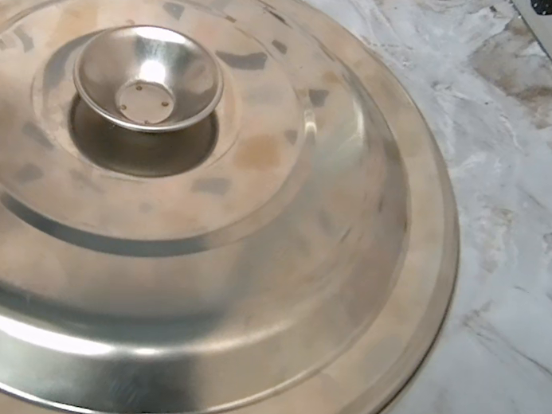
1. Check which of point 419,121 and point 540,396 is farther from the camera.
point 419,121
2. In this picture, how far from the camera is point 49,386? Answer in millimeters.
approximately 146mm
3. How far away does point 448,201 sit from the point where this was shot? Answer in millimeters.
approximately 236mm
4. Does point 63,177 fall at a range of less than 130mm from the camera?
no
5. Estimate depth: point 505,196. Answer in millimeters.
approximately 254mm
